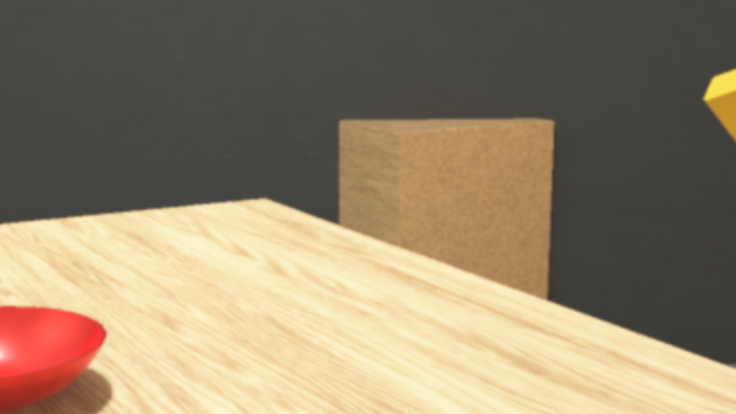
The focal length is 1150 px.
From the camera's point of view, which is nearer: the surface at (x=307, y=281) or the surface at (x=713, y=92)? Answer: The surface at (x=713, y=92)
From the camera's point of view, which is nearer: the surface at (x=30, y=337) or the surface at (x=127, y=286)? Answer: The surface at (x=30, y=337)
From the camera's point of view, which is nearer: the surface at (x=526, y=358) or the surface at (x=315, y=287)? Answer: The surface at (x=526, y=358)
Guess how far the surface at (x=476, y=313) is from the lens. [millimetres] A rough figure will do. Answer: 877 mm
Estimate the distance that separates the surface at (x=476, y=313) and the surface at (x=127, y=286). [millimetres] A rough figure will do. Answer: 287 mm
